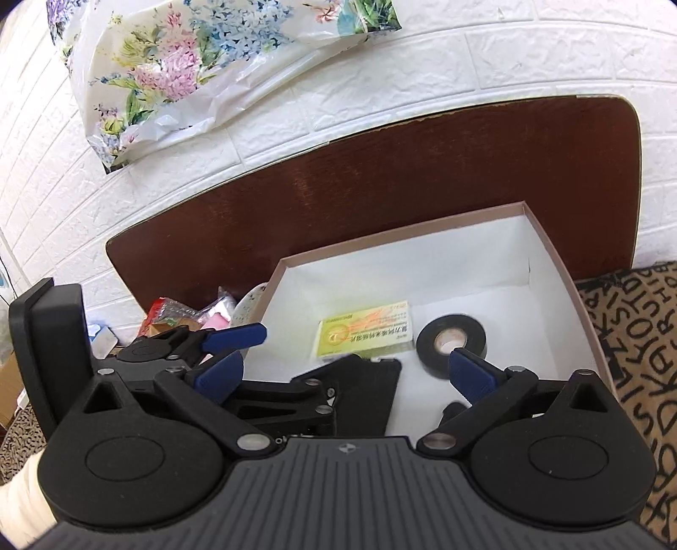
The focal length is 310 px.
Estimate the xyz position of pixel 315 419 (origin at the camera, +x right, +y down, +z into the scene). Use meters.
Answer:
(-0.014, 0.063, 0.129)

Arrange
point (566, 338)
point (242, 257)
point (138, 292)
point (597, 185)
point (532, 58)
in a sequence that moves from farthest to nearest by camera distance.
point (138, 292) > point (242, 257) > point (597, 185) > point (532, 58) > point (566, 338)

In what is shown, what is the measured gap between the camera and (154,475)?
0.132ft

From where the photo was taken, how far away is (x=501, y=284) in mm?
366

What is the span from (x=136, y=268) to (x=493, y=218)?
0.58 metres

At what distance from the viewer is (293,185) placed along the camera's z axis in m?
0.35

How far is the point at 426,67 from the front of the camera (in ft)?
0.91

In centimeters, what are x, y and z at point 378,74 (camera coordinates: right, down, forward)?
(3.3, -21.7, 29.0)

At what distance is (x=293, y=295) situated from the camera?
40.2cm

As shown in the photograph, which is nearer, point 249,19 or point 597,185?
point 249,19

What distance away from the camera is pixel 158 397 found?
0.07m

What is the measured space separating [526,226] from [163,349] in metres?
0.35

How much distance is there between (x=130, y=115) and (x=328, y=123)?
0.894ft

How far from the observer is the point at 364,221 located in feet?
1.18

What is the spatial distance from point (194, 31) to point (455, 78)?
28.4 cm

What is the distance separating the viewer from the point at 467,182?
12.16 inches

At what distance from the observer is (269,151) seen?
362 millimetres

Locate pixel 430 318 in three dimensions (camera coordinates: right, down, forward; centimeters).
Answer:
(10.2, 5.3, 38.1)

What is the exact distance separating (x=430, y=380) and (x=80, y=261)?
764mm

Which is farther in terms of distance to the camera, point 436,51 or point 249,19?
point 436,51

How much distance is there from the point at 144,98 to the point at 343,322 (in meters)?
0.40

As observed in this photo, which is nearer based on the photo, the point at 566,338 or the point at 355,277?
the point at 566,338

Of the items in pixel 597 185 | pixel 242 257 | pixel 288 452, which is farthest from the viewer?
pixel 242 257
